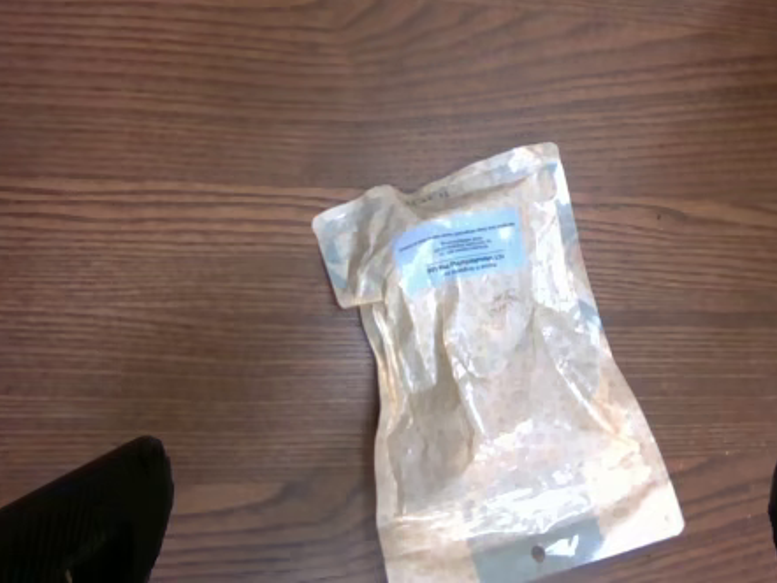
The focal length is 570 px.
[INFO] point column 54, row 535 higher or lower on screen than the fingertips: lower
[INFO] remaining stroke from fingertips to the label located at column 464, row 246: 8.3 in
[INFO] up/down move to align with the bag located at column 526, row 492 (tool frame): down: 6.5 in
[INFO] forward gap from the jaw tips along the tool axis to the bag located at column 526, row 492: 5.7 in
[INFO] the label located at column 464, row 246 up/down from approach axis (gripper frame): down: 2.1 in
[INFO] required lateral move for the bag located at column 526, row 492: right
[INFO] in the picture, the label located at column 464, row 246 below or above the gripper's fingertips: above
